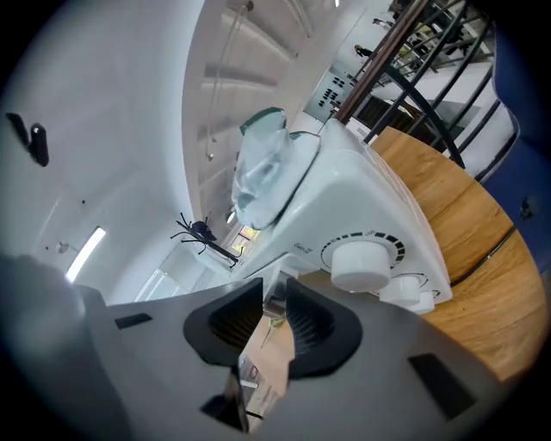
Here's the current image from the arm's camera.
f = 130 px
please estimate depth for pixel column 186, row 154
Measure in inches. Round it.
about 47 inches
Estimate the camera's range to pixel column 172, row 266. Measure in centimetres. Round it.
about 223 centimetres
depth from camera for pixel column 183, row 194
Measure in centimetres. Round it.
about 175 centimetres
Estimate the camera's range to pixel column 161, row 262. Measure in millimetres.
about 2034 millimetres
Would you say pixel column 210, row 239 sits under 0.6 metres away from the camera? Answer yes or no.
no
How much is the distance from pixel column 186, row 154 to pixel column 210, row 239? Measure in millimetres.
about 990 millimetres
